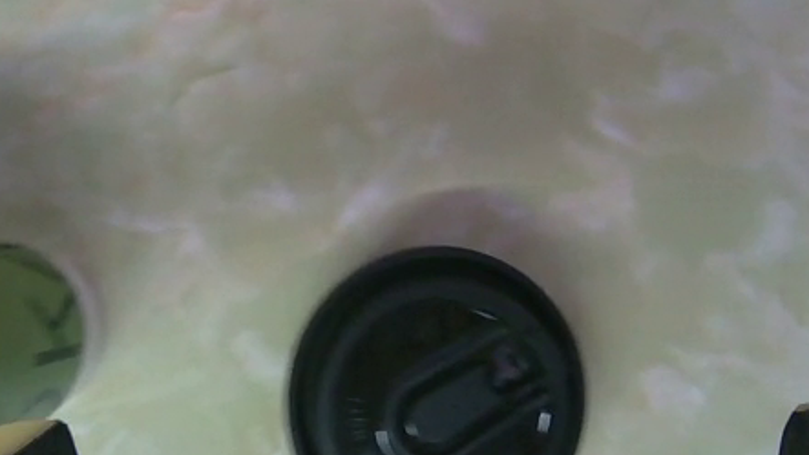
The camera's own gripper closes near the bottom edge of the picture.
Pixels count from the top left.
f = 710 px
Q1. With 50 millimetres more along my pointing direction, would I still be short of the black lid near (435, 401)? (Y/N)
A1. Y

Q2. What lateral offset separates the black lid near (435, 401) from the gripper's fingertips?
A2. 4 millimetres to the right

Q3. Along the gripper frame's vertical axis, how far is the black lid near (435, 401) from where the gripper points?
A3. 68 millimetres down

